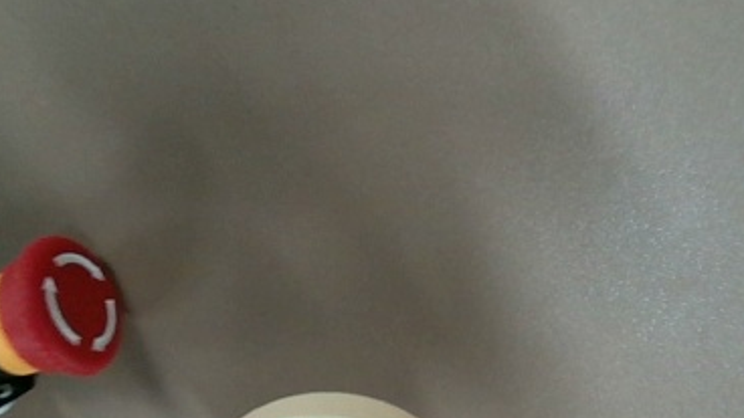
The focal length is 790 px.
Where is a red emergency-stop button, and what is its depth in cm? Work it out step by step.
Pixel: (57, 291)
Edge pixels: (58, 237), (58, 372)
Apparent size = 372 − 237 = 135 px
True size ≈ 3.6 cm
Distance from the camera = focal length × true size / apparent size = 790 × 3.6 / 135 = 21.1 cm
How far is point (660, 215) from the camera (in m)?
0.197
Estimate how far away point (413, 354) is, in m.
0.214
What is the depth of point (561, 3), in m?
0.189
